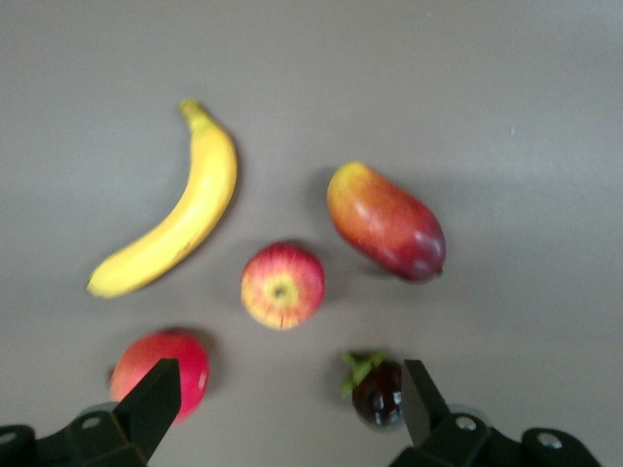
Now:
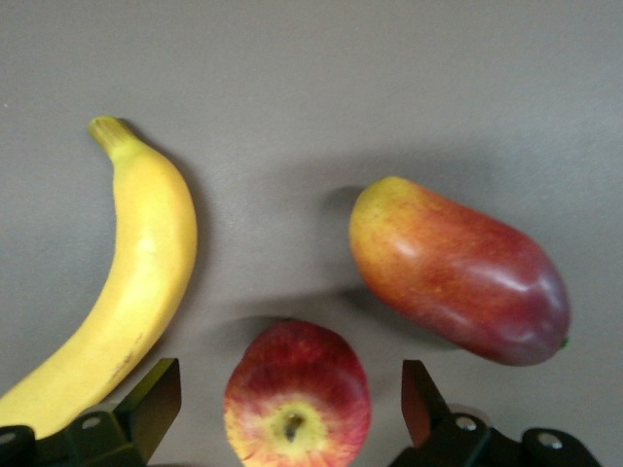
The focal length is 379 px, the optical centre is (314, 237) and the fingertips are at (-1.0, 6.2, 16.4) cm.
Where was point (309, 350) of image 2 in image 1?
[294, 251]
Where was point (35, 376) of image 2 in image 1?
[129, 248]
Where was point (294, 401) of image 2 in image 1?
[282, 277]
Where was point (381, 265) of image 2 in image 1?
[341, 211]
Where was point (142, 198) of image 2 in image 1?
[208, 154]
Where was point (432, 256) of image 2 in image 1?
[370, 209]
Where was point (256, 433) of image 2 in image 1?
[259, 291]
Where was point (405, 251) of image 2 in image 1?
[355, 204]
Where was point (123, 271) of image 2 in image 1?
[191, 194]
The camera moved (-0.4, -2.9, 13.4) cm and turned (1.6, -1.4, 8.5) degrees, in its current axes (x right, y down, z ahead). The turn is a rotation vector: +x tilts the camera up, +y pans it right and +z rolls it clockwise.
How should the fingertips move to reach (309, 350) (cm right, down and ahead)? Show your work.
Match in image 1: (294, 251)
Lens distortion: small
With the camera's turn undone = (294, 251) rotated by (-1.6, 1.4, -8.5) degrees = (306, 264)
Shift in y = 264 - 350 = -86 px
Pixels from centre = 264 - 237 = 27 px
Depth = (focal length * move down - pixels from centre * move ahead) / shift = (379 * (-2.9) - 27 * 13.4) / (-86) = (-1099.1 - 361.8) / (-86) = -1460.9 / (-86) = 17.0 cm
Right of the camera = (x - centre x) * depth / focal length = (309 - 314) * 17.0 / 379 = -0.2 cm
Down from the camera = (y - centre y) * depth / focal length = (350 - 237) * 17.0 / 379 = 5.1 cm
From the fingertips = (right, down, depth) - fingertips = (-0.2, 5.1, 17.0) - (-1.0, 6.2, 16.4) = (0.8, -1.1, 0.6) cm
Between the fingers? maybe
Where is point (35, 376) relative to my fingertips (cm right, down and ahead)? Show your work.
Match in image 1: (129, 248)
Lens distortion: small
With the camera's turn undone = (129, 248) rotated by (-1.6, 1.4, -8.5) degrees = (144, 285)
Shift in x = 144 - 35 = 109 px
Pixels from centre = 144 - 314 = -170 px
Depth = (focal length * move right - pixels from centre * move ahead) / shift = (379 * (-0.4) - (-170) * 13.4) / 109 = (-151.6 - (-2278)) / 109 = 2126.4 / 109 = 19.5 cm
Right of the camera: about -14.6 cm
Down from the camera: about 7.2 cm
From the fingertips = (right, down, depth) - fingertips = (-14.6, 7.2, 19.5) - (-1.0, 6.2, 16.4) = (-13.6, 1.0, 3.1) cm
Between the fingers? no
